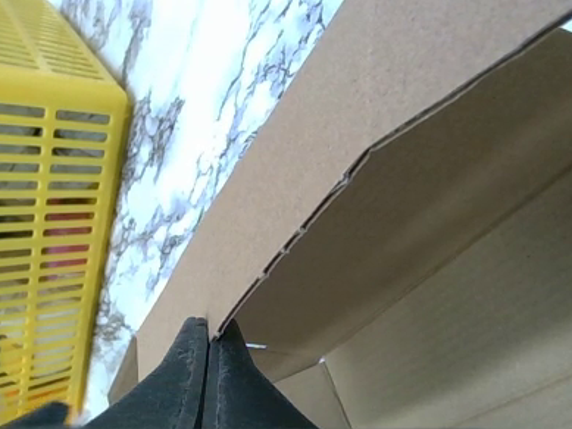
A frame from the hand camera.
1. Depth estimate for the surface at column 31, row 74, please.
39 cm
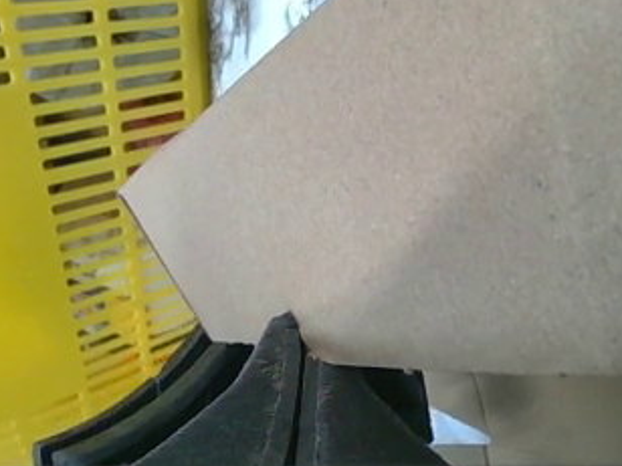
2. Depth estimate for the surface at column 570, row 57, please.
9 cm
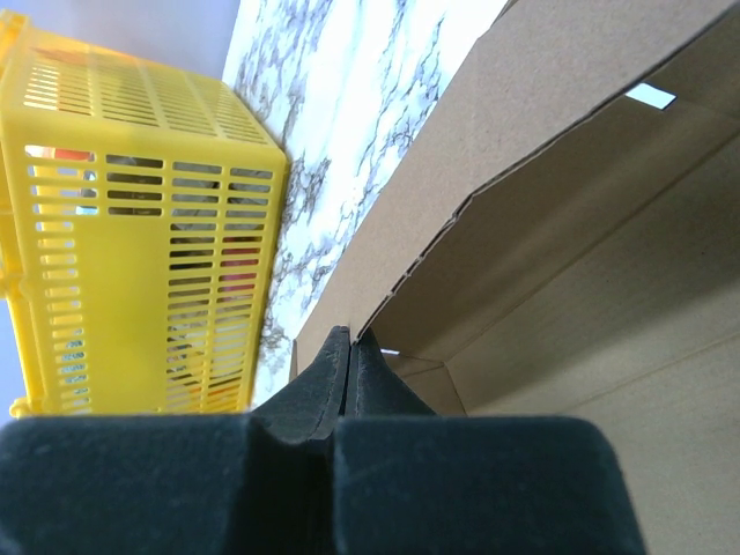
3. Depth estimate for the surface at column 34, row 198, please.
33 cm
